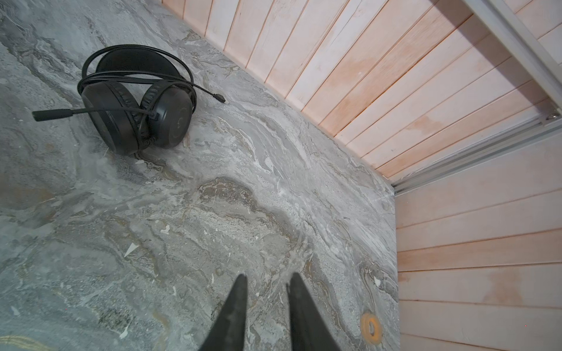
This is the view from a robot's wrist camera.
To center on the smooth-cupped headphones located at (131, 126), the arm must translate left.
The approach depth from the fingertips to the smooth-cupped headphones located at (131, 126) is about 0.21 m.
